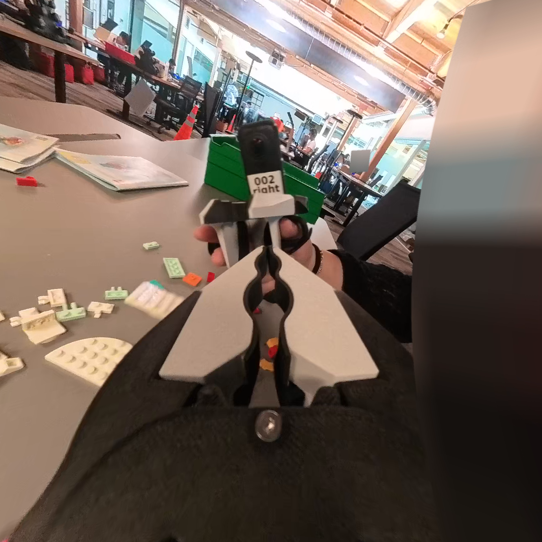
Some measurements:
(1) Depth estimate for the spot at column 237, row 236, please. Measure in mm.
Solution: 200 mm.
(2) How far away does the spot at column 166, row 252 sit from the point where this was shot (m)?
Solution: 0.282 m.
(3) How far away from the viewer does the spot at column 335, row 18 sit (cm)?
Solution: 452.0 cm.
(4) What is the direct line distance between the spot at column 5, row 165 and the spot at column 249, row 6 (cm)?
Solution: 677.9 cm.
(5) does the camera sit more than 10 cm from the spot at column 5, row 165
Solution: Yes.
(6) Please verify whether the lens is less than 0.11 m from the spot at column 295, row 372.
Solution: Yes.
